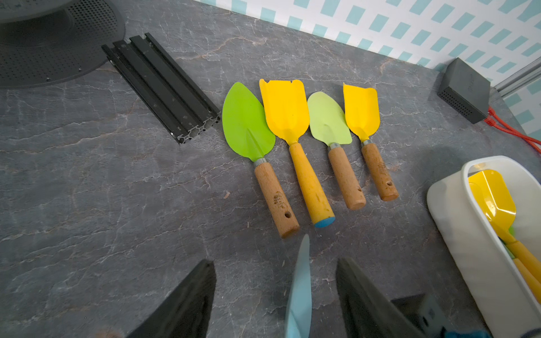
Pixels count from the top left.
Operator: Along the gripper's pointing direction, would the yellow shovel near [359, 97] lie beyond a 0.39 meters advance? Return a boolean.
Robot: false
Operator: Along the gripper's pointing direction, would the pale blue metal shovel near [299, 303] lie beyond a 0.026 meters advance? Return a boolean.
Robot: true
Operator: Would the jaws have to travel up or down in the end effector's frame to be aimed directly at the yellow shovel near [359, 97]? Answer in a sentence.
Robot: Move the gripper up.
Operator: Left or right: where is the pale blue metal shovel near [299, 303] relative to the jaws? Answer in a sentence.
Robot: I'd say right.
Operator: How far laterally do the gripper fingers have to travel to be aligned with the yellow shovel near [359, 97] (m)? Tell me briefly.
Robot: Something like 0.145 meters right.
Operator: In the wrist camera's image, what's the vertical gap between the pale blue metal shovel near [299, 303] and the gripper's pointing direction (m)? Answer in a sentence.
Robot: Nudge it 0.099 meters down.
